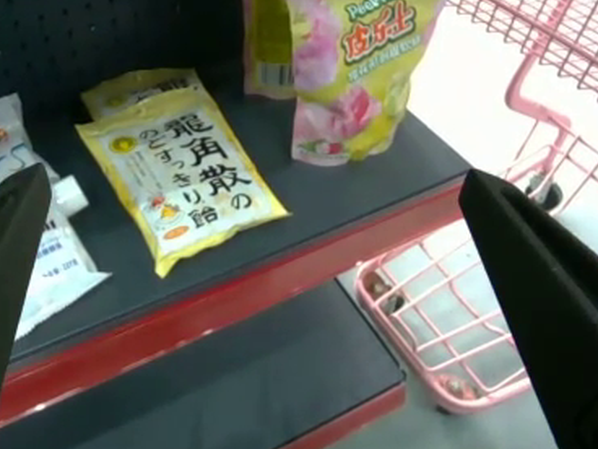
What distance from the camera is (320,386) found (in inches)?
31.90

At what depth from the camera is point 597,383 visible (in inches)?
3.53

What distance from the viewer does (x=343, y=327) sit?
87.3cm

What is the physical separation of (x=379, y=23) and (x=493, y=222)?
39.3cm

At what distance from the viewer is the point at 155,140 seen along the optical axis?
494 mm

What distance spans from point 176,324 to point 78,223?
12.5 cm

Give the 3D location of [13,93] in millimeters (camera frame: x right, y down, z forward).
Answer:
(-297, -136, 515)

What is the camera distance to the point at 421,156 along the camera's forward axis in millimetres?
574

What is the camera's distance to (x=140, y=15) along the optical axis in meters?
0.542

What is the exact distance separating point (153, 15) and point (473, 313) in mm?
798

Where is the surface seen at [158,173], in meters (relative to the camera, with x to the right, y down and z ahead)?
(-0.127, -0.046, 0.468)

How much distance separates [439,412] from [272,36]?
0.679 metres

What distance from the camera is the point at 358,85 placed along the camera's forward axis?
49.1 cm

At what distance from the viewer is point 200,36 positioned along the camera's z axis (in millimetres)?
601

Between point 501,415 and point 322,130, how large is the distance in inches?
26.19

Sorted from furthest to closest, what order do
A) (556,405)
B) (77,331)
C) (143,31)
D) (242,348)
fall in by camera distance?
1. (242,348)
2. (143,31)
3. (77,331)
4. (556,405)

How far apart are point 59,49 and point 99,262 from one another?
244 millimetres

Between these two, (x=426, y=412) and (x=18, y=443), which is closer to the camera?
(x=18, y=443)

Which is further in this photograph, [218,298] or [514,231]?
[218,298]

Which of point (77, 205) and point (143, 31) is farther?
point (143, 31)

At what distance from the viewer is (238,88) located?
1.987ft

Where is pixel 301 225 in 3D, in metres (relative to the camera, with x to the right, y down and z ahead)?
(0.000, 0.001, 0.493)

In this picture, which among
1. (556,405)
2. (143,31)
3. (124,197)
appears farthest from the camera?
(143,31)
